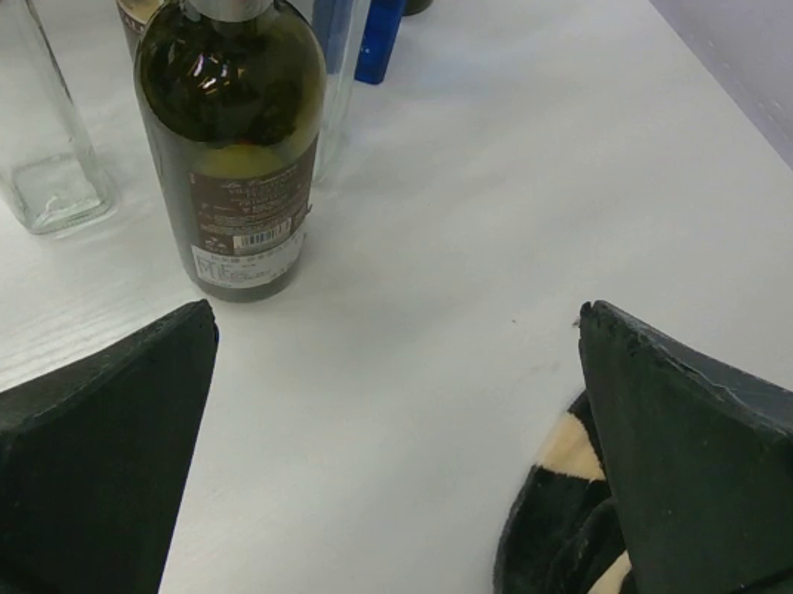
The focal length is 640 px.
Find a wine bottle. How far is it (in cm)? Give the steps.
Position in the image: (228, 55)
Endpoints: (138, 93), (323, 93)
Size in pixels = 323 - 138 = 185 px
Physical size ≈ 6.9 cm
Distance from the camera = focal length · physical size / size in pixels = 640 · 6.9 / 185 = 23.9 cm
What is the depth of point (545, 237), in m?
0.466
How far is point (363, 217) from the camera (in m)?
0.442
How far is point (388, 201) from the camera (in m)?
0.451
